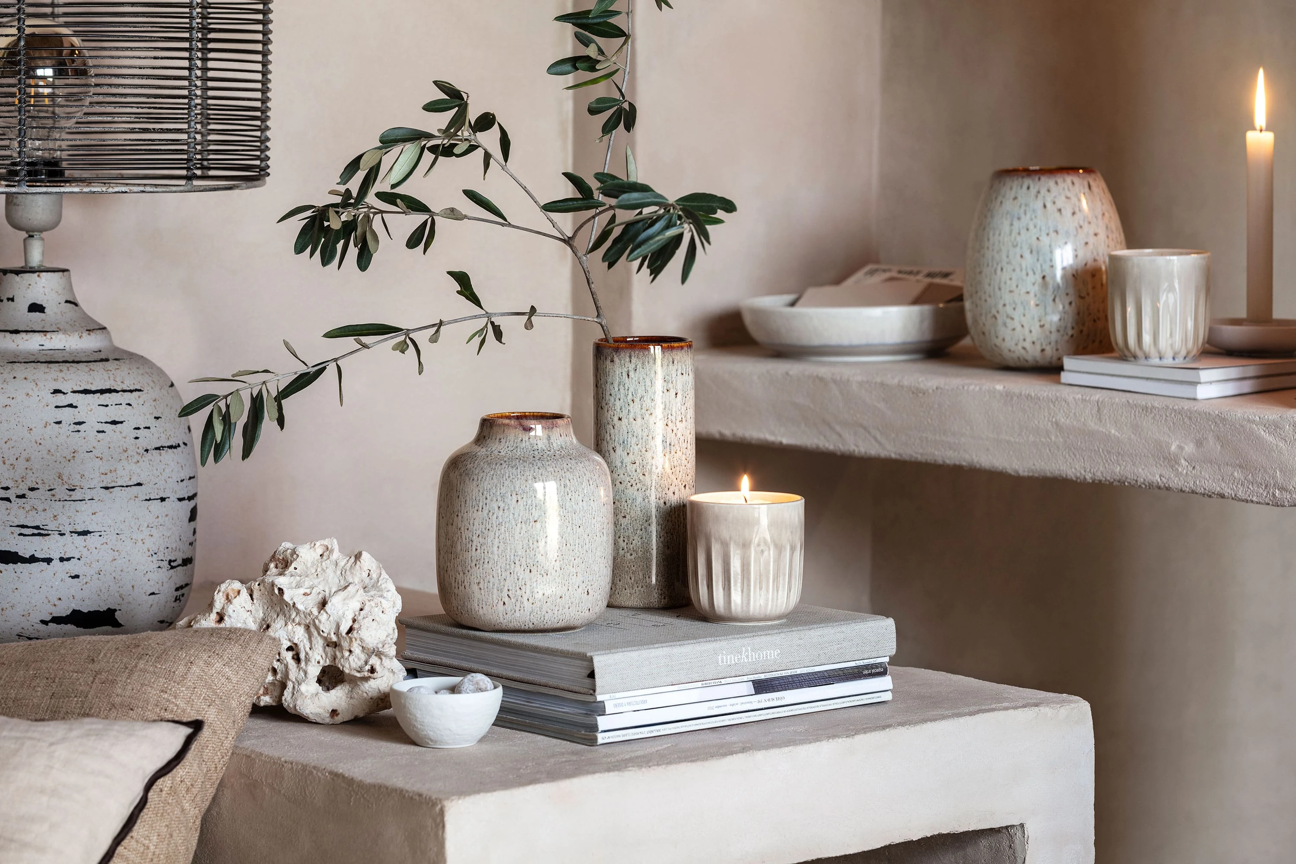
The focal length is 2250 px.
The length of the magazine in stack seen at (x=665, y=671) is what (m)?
0.34 metres
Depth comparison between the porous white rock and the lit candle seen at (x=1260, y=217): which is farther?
the lit candle
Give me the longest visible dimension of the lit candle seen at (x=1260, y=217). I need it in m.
0.22 metres
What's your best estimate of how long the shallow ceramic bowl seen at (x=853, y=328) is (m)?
0.22 metres
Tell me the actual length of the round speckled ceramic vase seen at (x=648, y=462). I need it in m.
0.21 metres
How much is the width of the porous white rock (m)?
0.15 metres
